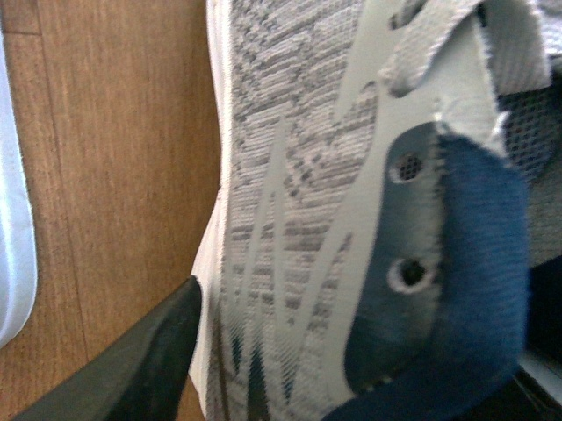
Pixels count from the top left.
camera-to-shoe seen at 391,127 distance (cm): 5
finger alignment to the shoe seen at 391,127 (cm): right: 1 / up: 5
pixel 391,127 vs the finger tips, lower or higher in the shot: higher
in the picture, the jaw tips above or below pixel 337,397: above
